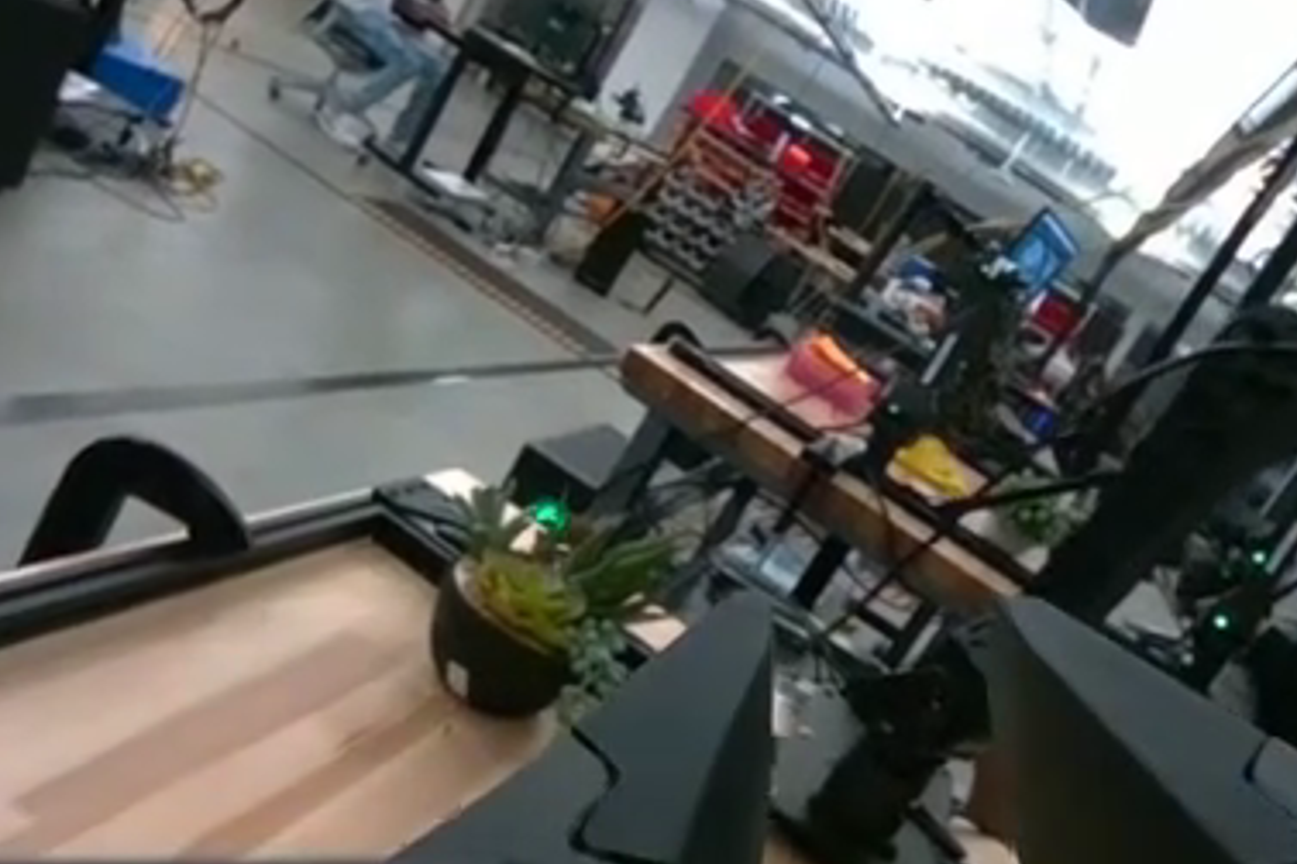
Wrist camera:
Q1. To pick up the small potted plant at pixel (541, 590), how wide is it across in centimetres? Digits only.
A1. 10.1

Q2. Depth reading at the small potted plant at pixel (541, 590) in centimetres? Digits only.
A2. 61.3

